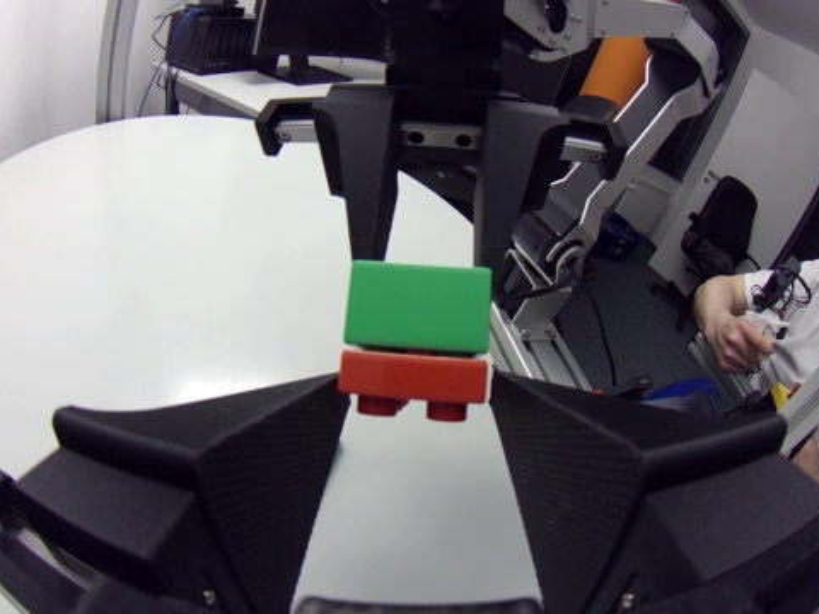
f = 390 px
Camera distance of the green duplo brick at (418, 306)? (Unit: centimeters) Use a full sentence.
In camera coordinates, the green duplo brick at (418, 306) has a depth of 8.4 cm.
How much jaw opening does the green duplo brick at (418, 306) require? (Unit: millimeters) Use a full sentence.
The green duplo brick at (418, 306) is roughly 18 mm across.
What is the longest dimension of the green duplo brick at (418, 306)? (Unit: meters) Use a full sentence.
The object referred to as the green duplo brick at (418, 306) is roughly 0.030 m long.
